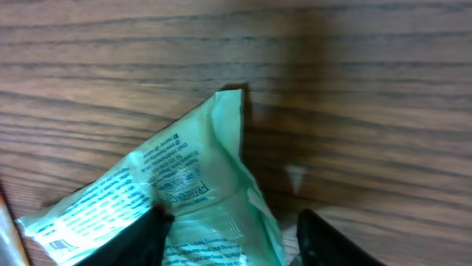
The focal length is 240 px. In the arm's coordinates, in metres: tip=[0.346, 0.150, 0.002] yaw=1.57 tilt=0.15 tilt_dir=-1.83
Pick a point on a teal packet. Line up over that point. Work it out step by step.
Teal packet: at (184, 172)
Spot straight below the gripper: (233, 219)
Gap right in the picture: about -0.017 m
Gap up in the picture: about 0.022 m
Picture right, in the arm's axes = (cos(yaw), sin(yaw)) = (cos(1.57), sin(1.57)) = (0.001, 1.000)
Picture up, in the arm's axes = (-sin(yaw), cos(yaw)) = (-1.000, 0.001)
Move = gap right * picture right + gap up * picture up = -0.017 * (0.001, 1.000) + 0.022 * (-1.000, 0.001) = (-0.022, -0.017) m
Goal = tip + move = (0.346, 0.150) + (-0.022, -0.017) = (0.324, 0.133) m
Distance to move = sqrt((-0.022)^2 + (-0.017)^2) = 0.028 m
Lined up to begin with (within 0.02 m)? 0.028 >= 0.02, so no
